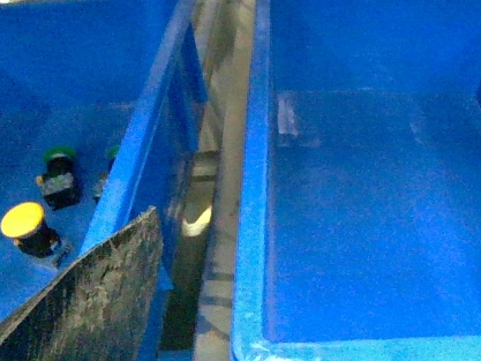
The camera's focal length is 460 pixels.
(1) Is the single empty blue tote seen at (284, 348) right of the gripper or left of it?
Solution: Left.
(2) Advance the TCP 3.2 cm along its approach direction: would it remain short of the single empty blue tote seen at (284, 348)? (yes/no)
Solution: Yes.
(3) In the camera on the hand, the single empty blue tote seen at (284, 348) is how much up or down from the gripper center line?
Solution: 14.1 cm down.
